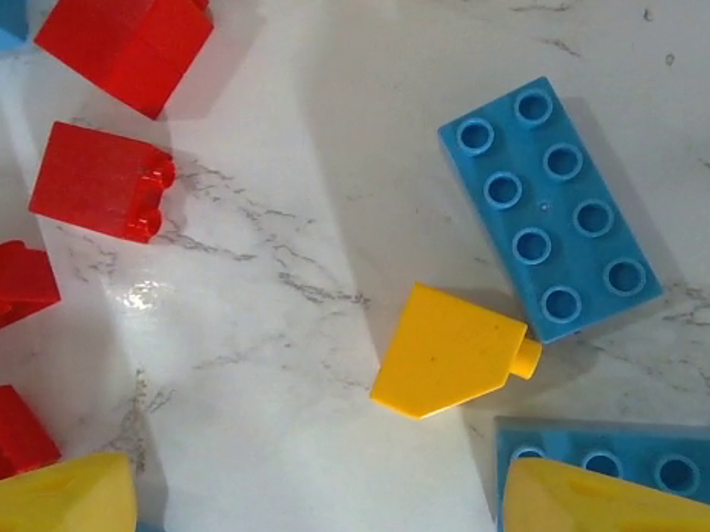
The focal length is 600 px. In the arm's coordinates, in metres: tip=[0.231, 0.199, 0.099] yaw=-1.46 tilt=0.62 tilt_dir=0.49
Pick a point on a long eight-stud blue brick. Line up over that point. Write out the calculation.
Long eight-stud blue brick: at (547, 213)
Where the gripper would land: (398, 417)
Offset right in the picture ≈ 0.041 m
Offset up in the picture ≈ 0.055 m
Picture right, in the arm's axes = (cos(yaw), sin(yaw)) = (cos(-1.46), sin(-1.46)) = (0.111, -0.994)
Picture up, in the arm's axes = (-sin(yaw), cos(yaw)) = (0.994, 0.111)
Move = offset right · picture right + offset up · picture up = 0.041 · (0.111, -0.994) + 0.055 · (0.994, 0.111) = (0.059, -0.035) m
New position = tip + move = (0.231, 0.199) + (0.059, -0.035) = (0.290, 0.164) m
Distance to move = √(0.059² + (-0.035)²) = 0.069 m
Already lined up (within 0.02 m)? 0.069 ≥ 0.02, so no
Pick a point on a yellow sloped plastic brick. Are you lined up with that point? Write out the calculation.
Yellow sloped plastic brick: at (447, 350)
Where the gripper would land: (398, 417)
Offset right in the picture ≈ 0.016 m
Offset up in the picture ≈ 0.020 m
Picture right, in the arm's axes = (cos(yaw), sin(yaw)) = (cos(-1.46), sin(-1.46)) = (0.111, -0.994)
Picture up, in the arm's axes = (-sin(yaw), cos(yaw)) = (0.994, 0.111)
Move = offset right · picture right + offset up · picture up = 0.016 · (0.111, -0.994) + 0.020 · (0.994, 0.111) = (0.022, -0.014) m
New position = tip + move = (0.231, 0.199) + (0.022, -0.014) = (0.253, 0.185) m
Distance to move = √(0.022² + (-0.014)²) = 0.026 m
Lined up (within 0.02 m)? 0.026 ≥ 0.02, so no
